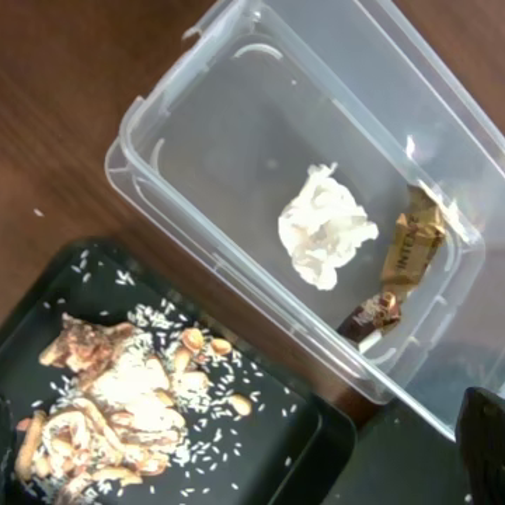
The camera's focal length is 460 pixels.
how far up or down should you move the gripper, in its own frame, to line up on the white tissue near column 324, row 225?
It's 6.1cm down.
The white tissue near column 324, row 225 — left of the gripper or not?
Nope.
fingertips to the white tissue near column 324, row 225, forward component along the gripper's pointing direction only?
That'd be 25.0cm.
